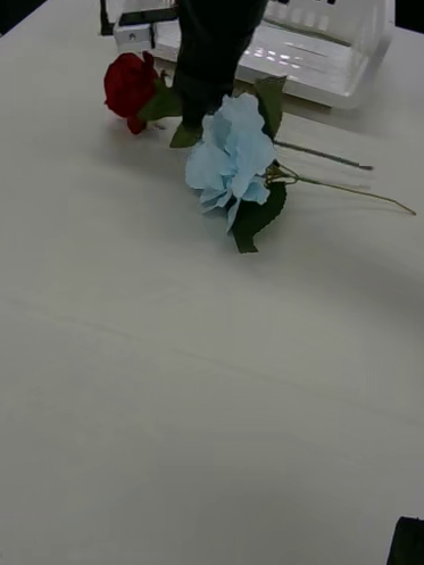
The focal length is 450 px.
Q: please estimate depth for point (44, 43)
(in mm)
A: I'd say 686mm.
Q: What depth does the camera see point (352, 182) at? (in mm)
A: Looks like 594mm.
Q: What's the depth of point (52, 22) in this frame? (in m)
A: Close to 0.73m.
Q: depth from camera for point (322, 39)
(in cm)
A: Maybe 82cm.
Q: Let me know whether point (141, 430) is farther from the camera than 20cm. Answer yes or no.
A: Yes
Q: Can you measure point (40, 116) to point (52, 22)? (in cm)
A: Straight line: 27cm.
